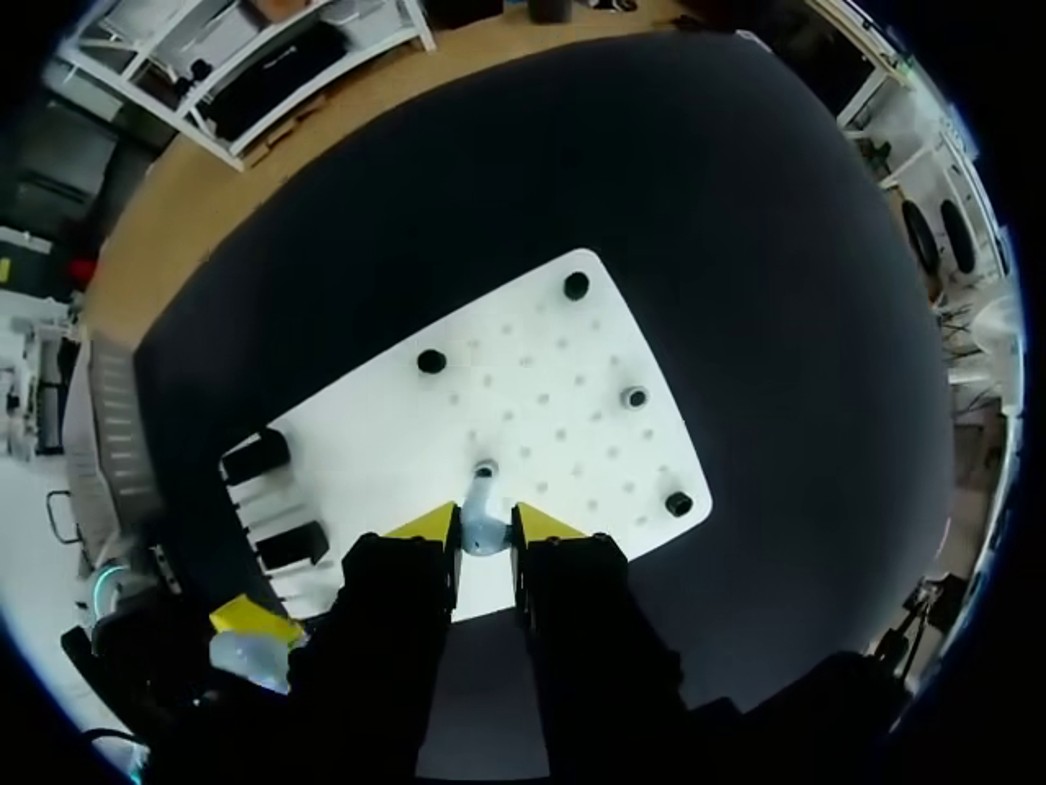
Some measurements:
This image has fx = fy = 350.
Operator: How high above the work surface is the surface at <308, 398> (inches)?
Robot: It's 0.0 in up.
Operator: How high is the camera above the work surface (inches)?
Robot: The camera is at 6.9 in.
